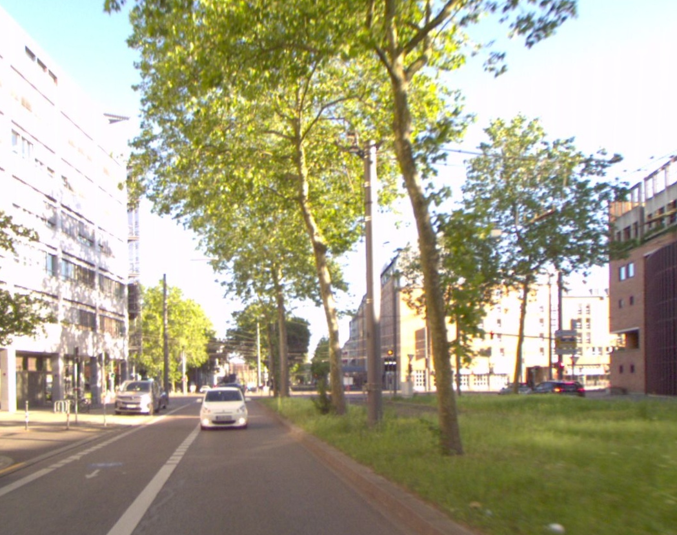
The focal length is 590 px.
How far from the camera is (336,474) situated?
9.93 meters

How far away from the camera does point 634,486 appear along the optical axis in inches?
289

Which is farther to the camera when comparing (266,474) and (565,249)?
(565,249)

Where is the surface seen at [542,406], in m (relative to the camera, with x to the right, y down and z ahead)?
(7.81, 5.58, 24.36)

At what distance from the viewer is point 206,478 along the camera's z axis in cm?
966

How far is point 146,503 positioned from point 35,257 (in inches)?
1279

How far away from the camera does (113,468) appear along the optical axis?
1081 cm

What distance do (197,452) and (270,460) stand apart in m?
2.56

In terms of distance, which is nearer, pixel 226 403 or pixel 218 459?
pixel 218 459

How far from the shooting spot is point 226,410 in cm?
1915

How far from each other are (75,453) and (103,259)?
34.3 meters

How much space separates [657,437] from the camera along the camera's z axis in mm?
13966

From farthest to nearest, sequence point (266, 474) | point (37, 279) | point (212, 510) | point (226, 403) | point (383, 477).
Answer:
1. point (37, 279)
2. point (226, 403)
3. point (266, 474)
4. point (383, 477)
5. point (212, 510)

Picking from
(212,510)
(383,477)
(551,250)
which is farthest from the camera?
(551,250)

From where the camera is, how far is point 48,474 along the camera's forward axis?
10.1 meters

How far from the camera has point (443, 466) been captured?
8852mm

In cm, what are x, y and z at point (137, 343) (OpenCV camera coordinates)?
(-1830, 654, 5048)

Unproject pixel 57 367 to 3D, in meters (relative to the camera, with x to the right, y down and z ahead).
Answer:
(-19.09, 6.43, 36.69)

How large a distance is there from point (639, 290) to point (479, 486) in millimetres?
60644

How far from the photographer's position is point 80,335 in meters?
40.0

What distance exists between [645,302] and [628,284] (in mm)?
3966

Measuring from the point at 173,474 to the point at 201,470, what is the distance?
67 cm

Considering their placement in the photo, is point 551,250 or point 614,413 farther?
point 551,250
